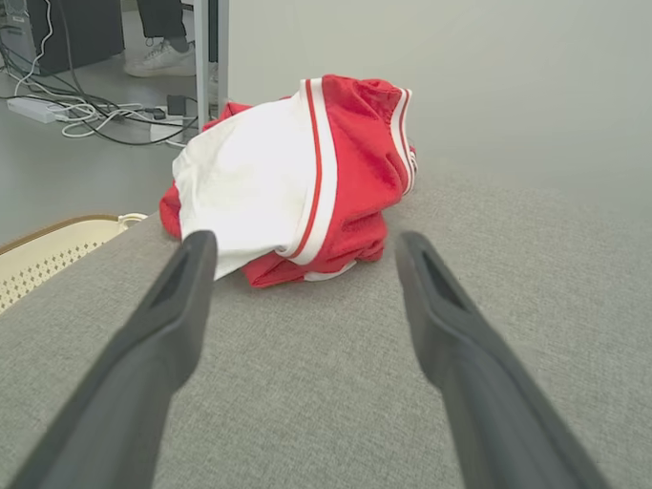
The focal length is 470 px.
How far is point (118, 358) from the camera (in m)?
0.072
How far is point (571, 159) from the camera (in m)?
0.753
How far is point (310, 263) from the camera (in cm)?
28.6
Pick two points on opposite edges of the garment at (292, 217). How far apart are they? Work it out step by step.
Physical size ~ 12.8 cm
Opposite edges: (278, 99), (301, 282)
Size in pixels = sqrt((301 - 278)**2 + (282 - 99)**2) = 184 px
